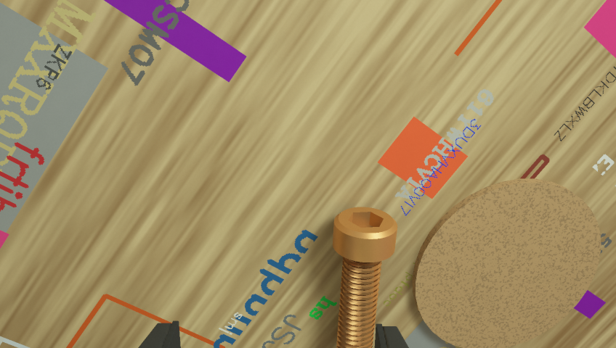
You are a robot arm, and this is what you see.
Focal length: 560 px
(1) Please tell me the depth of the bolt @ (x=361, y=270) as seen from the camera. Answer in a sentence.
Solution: The camera sees the bolt @ (x=361, y=270) at a depth of 0.219 meters.
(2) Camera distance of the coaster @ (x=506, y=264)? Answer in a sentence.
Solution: The range from the camera to the coaster @ (x=506, y=264) is 0.251 meters.
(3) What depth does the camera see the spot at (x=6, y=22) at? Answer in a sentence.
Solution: The distance from the camera to the spot at (x=6, y=22) is 0.180 meters.
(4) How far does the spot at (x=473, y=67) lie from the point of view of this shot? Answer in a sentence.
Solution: In this image, the depth of the spot at (x=473, y=67) is roughly 0.214 meters.
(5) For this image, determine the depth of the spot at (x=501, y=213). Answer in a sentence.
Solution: From the viewpoint of this photo, the spot at (x=501, y=213) is 0.239 meters away.
